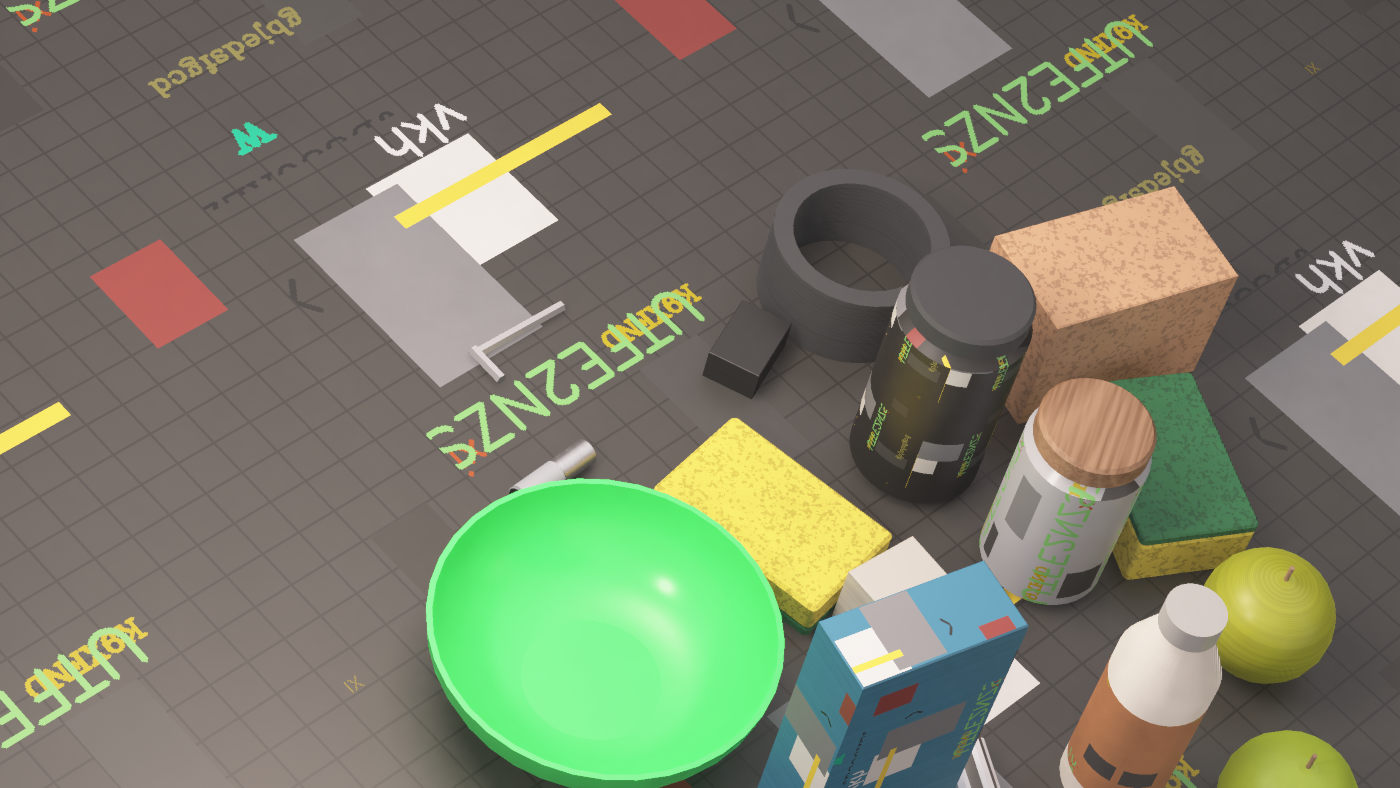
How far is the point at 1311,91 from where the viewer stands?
2.017 meters

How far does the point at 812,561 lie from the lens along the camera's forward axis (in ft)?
5.582

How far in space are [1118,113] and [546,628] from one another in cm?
52.3

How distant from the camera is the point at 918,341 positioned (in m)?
1.679

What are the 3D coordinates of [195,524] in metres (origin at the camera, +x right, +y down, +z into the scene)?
(-0.251, 0.065, 1.677)

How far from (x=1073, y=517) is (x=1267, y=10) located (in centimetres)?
50.4

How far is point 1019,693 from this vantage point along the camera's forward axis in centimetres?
170.5

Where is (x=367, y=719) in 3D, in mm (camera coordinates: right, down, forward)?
(-160, 157, 1625)

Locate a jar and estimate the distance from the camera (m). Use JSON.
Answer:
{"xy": [943, 374], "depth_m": 1.680}

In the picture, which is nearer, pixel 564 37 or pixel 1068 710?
pixel 1068 710

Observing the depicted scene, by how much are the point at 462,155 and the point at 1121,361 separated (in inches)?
14.89

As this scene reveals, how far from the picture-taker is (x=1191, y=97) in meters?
1.995

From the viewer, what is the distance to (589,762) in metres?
1.626

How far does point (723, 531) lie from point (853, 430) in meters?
0.133

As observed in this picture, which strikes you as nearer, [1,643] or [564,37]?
[1,643]

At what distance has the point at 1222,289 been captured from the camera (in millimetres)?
1801

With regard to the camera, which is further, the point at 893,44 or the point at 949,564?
the point at 893,44

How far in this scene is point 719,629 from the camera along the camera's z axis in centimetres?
167.2
